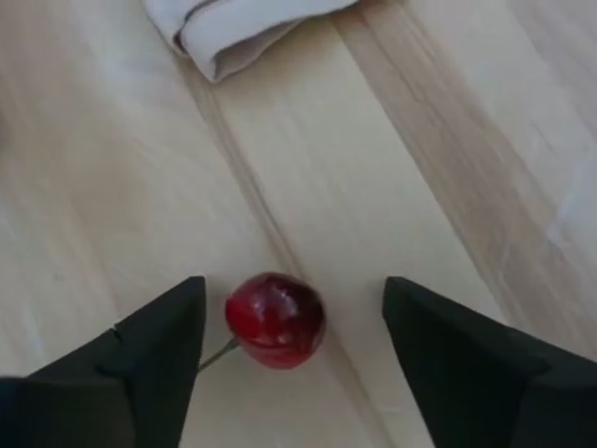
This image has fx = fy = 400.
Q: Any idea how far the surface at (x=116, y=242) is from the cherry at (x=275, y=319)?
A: ~5 cm.
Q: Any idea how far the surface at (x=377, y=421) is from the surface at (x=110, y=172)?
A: ~10 cm.
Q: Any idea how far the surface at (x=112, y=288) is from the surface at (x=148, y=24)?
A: ~8 cm.
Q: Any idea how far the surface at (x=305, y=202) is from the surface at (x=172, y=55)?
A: ~6 cm.
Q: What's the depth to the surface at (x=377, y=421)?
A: ~10 cm.
